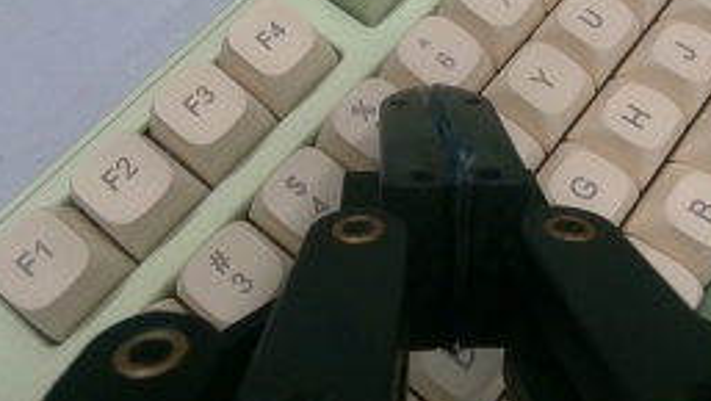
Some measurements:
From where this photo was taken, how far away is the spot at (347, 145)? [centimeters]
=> Roughly 11.0 cm.
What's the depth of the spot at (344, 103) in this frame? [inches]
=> 4.4 in from the camera.
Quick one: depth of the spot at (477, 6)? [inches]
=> Around 4.7 in.
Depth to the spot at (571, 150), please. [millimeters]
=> The camera is 111 mm from the spot at (571, 150).
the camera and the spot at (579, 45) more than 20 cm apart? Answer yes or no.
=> No
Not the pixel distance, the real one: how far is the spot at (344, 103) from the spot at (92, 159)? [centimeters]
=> 4.6 cm
